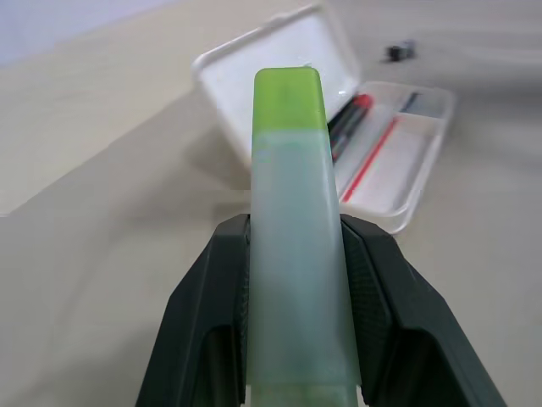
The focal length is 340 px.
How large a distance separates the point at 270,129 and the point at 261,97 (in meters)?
0.015

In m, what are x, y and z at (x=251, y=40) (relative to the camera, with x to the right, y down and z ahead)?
(-0.013, -0.114, 0.228)

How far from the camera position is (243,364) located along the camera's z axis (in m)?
0.064

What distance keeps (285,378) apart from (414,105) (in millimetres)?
321

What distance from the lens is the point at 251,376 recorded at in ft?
0.234

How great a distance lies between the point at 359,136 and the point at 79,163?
0.820 feet

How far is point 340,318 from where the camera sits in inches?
2.91

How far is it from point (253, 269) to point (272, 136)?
45mm

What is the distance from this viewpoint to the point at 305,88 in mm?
116

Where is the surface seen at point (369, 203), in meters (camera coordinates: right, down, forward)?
(0.065, -0.001, 0.220)

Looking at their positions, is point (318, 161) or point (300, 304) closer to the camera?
point (300, 304)

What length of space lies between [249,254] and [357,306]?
28 millimetres

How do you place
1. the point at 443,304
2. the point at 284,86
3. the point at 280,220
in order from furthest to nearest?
the point at 284,86, the point at 280,220, the point at 443,304

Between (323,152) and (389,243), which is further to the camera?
(323,152)

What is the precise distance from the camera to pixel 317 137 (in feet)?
0.340

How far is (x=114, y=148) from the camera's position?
312mm

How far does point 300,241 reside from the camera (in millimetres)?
84

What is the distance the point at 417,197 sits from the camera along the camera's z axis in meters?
0.220

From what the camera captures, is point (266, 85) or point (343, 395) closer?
point (343, 395)

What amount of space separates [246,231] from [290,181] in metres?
0.021

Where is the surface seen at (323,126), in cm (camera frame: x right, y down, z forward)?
(1.7, -2.5, 10.7)

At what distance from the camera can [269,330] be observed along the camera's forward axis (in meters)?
0.074

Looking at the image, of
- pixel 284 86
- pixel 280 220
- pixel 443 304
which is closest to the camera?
pixel 443 304
